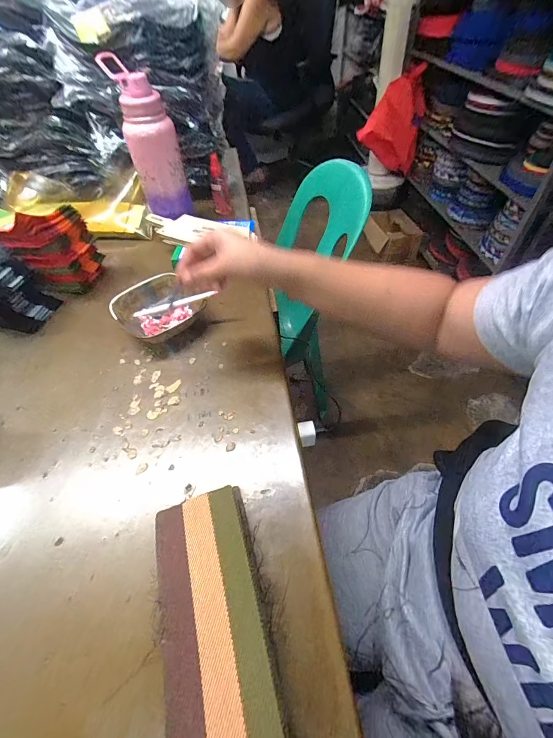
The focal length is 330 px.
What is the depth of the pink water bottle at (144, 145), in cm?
62.7
